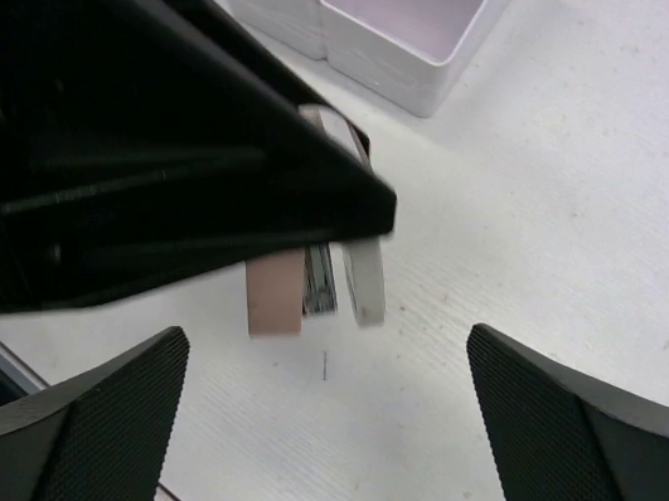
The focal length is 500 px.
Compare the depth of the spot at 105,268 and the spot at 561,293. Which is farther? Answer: The spot at 561,293.
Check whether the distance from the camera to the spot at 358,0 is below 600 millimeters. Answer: Yep.
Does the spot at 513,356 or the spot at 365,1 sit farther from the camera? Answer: The spot at 365,1.
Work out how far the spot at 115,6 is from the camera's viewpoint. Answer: 78 millimeters.
